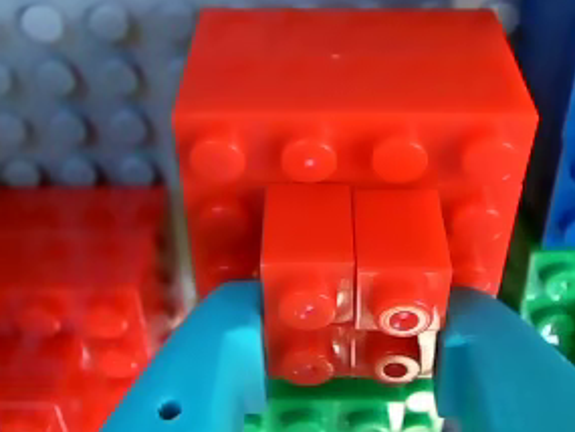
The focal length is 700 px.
Depth estimate for the larger red block at 350,132, please.
5.9 centimeters
From the larger red block at 350,132, how far is point 11,283?
4.4 centimeters
depth from camera for point 113,192
9.2 centimeters
Say the depth of point 319,97.
5.9 centimeters
Depth estimate for point 291,17, please.
7.2 centimeters
